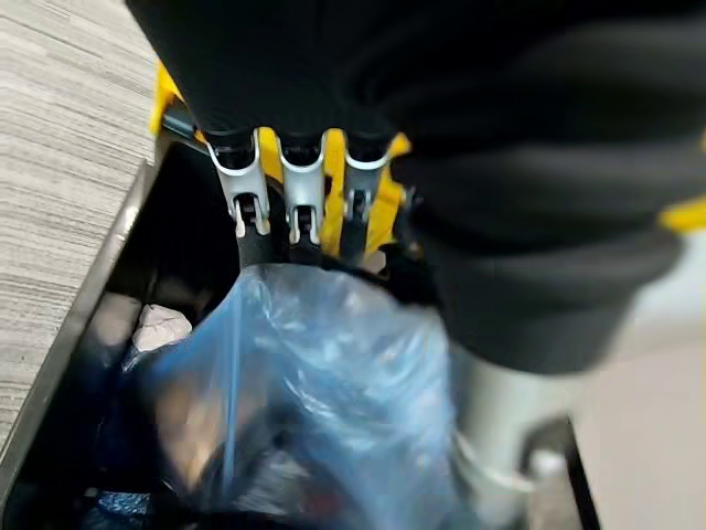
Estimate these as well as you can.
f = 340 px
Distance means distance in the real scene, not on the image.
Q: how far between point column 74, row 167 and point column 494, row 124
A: 66.7 centimeters.
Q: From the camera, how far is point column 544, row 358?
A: 8.6 centimeters.
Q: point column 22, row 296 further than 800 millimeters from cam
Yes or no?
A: No.
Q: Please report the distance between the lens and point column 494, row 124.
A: 6.0 centimeters.
